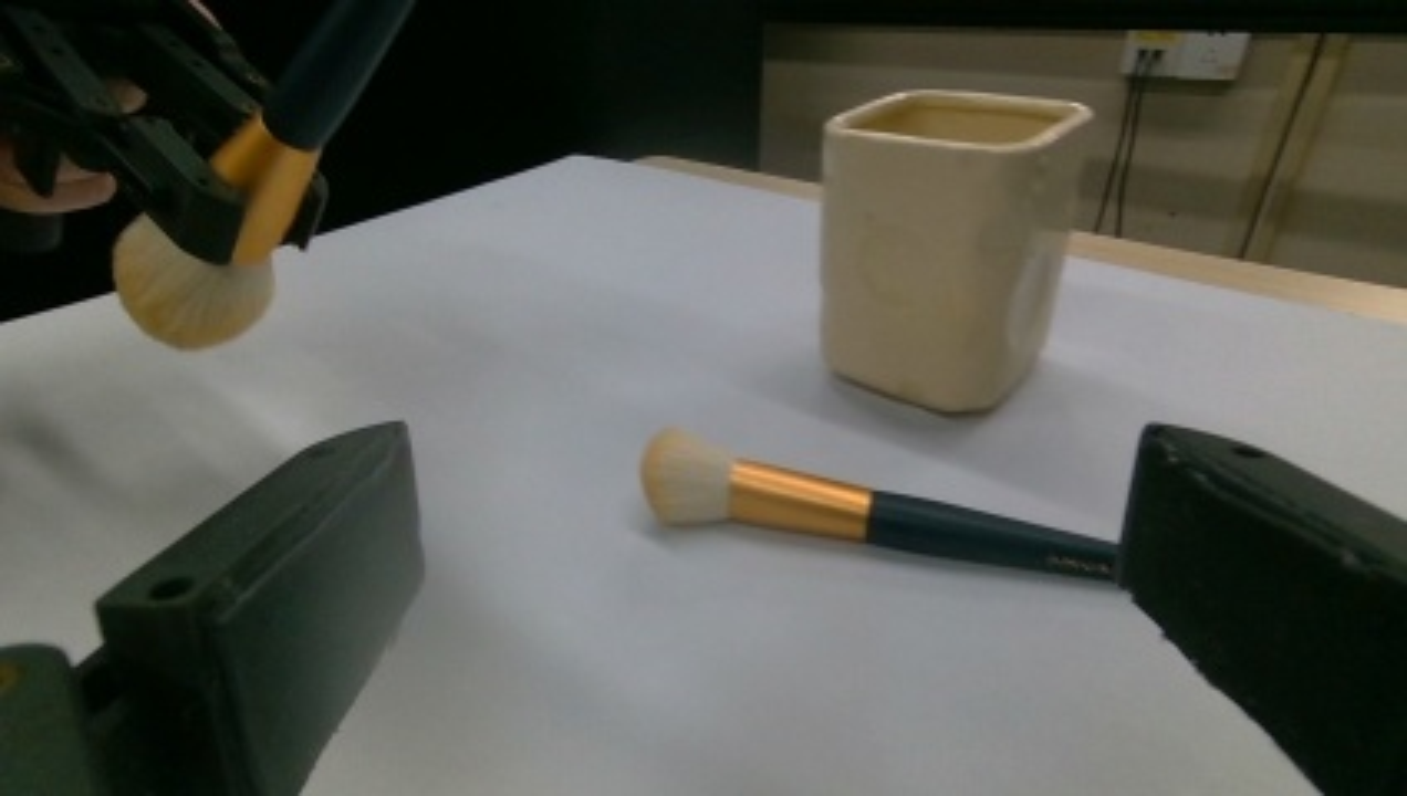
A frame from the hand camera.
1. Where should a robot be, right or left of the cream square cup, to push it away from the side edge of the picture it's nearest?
right
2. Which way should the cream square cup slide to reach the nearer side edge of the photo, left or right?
right
